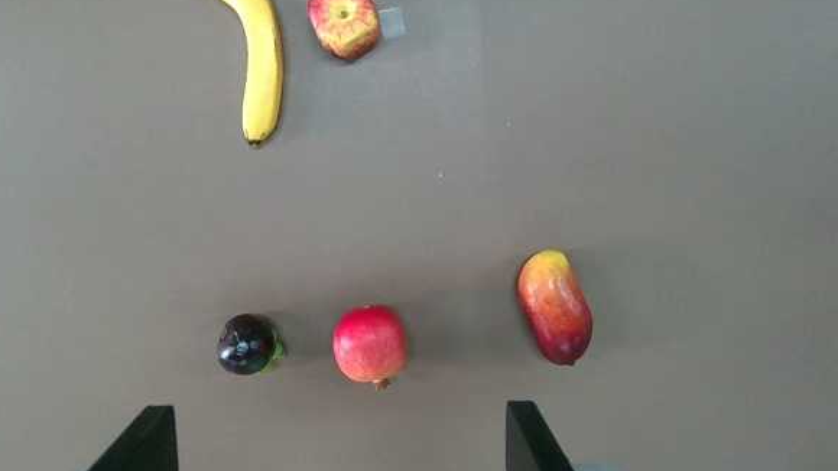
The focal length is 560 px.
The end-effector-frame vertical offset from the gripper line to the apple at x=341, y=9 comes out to 21.2cm up.
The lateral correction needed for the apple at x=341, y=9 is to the left.
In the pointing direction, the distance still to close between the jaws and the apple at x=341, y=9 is 38.0cm.
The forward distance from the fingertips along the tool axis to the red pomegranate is 38.5cm.
